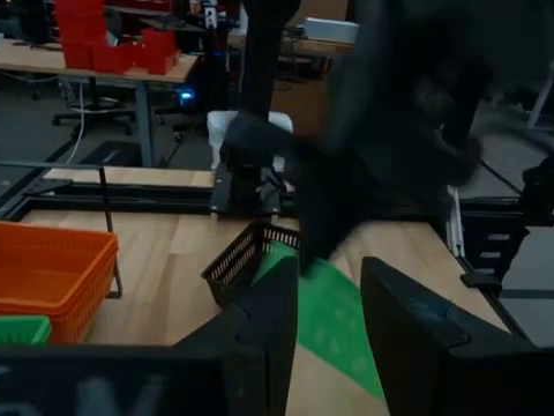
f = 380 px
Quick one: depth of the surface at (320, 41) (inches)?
83.4 in

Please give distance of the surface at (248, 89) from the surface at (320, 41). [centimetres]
178.4 cm

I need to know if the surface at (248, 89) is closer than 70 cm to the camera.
yes

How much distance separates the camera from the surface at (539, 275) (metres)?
2.039 m

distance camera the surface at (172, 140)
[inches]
130.4 in

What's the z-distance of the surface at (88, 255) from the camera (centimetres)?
43.9 cm

